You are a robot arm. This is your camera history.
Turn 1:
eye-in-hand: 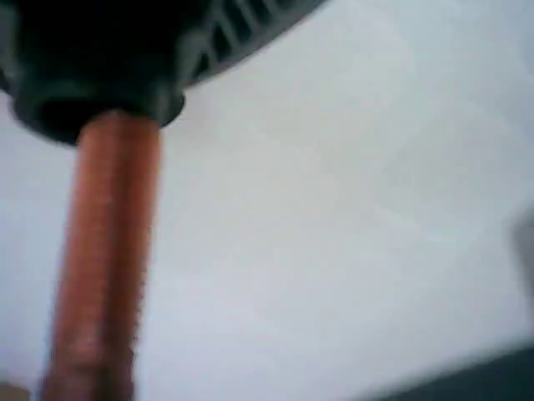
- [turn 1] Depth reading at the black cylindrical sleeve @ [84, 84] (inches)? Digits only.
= 3.0
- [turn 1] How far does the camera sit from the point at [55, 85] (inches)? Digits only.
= 3.0
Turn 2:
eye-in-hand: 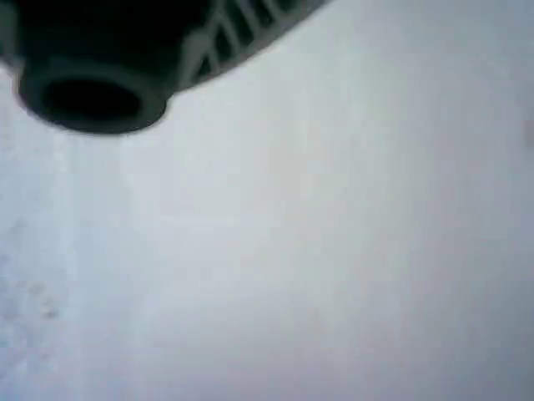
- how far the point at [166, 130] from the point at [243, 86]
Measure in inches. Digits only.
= 2.1
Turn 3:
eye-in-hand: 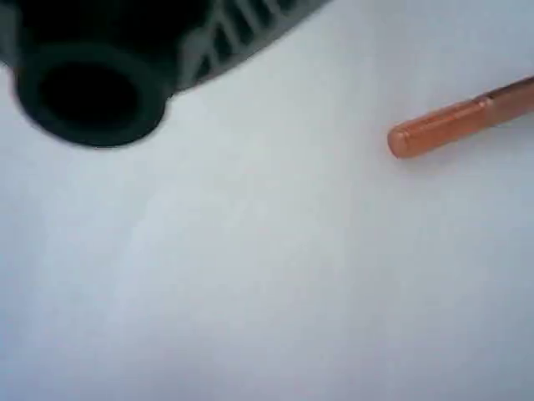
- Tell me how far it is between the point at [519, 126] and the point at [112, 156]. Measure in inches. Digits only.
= 9.2
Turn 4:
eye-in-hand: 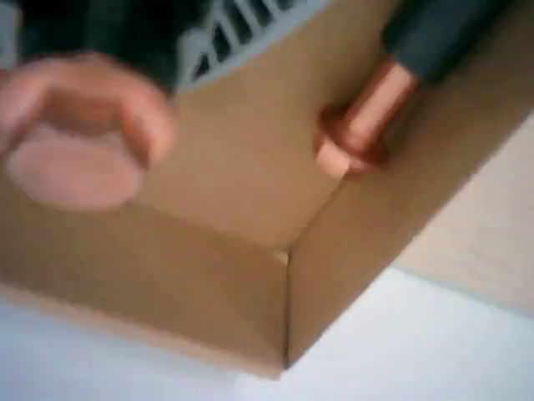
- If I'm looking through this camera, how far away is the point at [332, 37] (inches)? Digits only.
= 5.5
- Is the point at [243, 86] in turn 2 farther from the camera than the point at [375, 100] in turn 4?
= yes
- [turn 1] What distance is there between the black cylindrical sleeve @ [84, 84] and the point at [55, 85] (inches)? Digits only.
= 0.2
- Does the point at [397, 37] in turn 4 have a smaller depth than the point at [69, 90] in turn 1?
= no
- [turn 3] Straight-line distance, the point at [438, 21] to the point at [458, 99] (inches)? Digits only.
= 1.7
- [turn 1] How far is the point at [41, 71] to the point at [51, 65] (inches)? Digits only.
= 0.1
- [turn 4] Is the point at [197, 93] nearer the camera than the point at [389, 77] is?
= no
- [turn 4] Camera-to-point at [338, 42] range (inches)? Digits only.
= 5.5
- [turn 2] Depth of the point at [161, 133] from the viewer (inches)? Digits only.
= 9.1
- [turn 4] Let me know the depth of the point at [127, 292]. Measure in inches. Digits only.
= 6.1
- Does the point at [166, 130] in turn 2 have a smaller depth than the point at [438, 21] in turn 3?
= no
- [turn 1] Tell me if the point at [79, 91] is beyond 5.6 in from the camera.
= no
